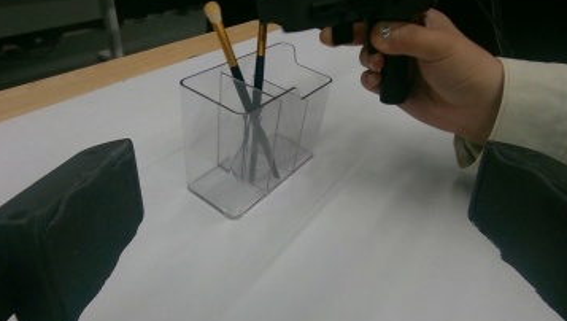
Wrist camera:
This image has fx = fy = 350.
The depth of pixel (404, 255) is 27.7 cm.
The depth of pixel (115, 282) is 22.6 cm.
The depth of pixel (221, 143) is 24.5 cm.
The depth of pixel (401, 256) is 27.4 cm.
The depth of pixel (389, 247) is 28.1 cm.
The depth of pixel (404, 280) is 25.7 cm.
